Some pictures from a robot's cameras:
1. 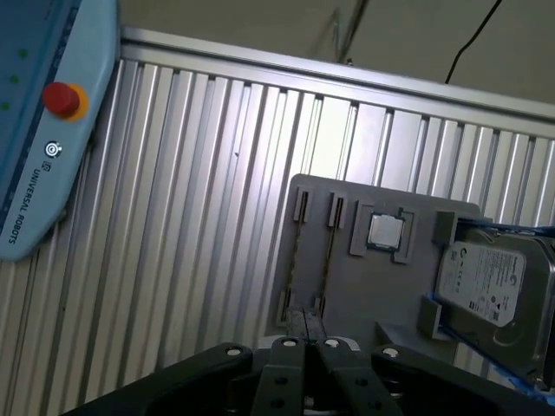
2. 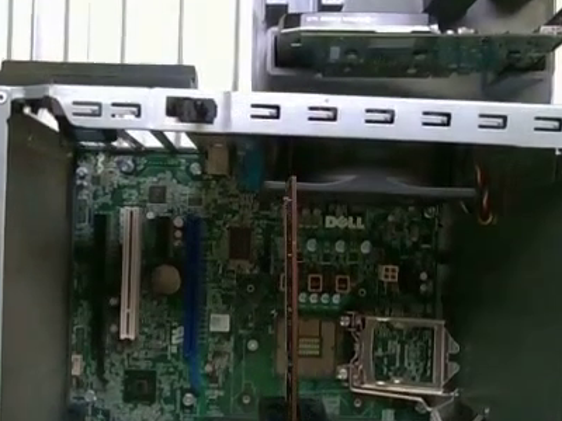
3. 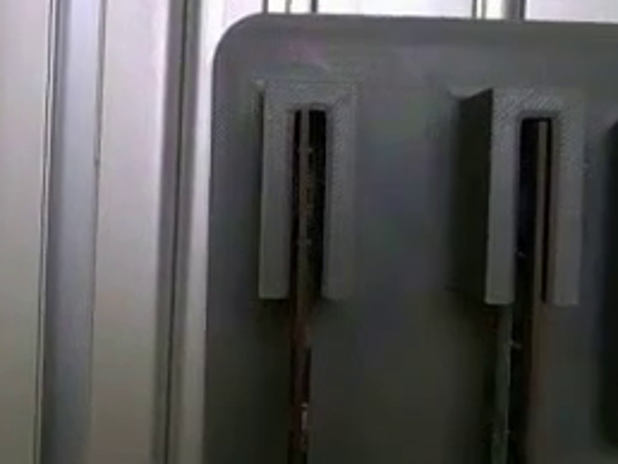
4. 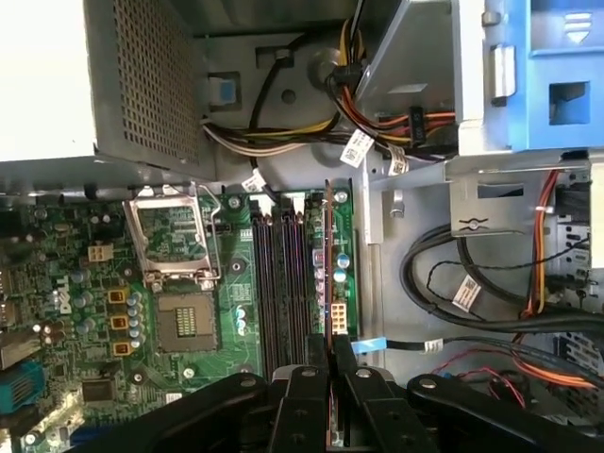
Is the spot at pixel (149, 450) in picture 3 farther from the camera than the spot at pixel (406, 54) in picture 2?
no
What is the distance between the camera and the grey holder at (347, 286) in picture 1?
about 368 millimetres
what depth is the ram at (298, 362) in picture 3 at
about 165 millimetres
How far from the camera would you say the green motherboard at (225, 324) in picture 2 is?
about 367 millimetres
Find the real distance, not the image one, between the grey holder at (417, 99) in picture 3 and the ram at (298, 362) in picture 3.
about 52 millimetres
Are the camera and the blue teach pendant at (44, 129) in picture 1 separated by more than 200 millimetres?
yes
